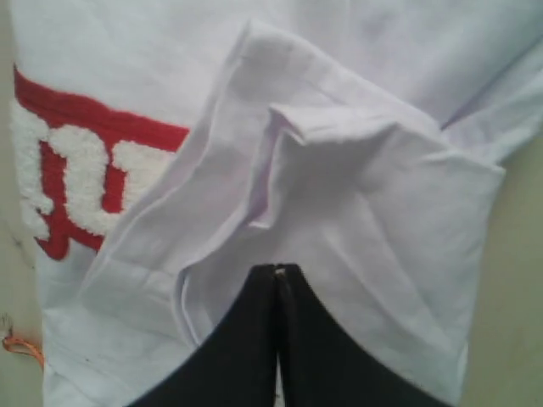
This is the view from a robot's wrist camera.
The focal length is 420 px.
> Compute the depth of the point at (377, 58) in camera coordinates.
The point at (377, 58) sits about 14.5 cm away.
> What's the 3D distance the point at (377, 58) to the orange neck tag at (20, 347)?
About 30.6 cm.
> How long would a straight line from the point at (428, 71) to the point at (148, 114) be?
Estimated: 11.9 cm.
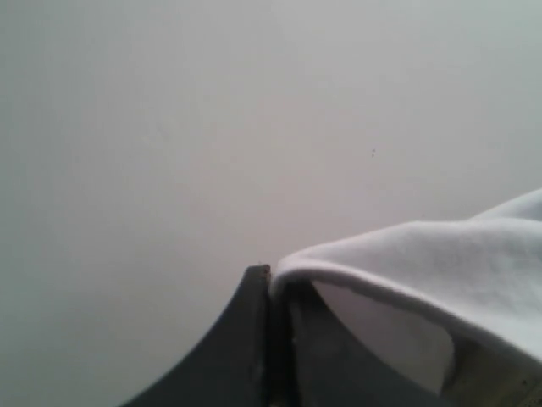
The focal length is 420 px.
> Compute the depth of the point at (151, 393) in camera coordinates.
The point at (151, 393) sits about 6.2 cm away.
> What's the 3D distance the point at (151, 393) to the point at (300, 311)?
About 3.6 cm.
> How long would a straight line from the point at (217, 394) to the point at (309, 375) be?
Estimated: 1.5 cm.
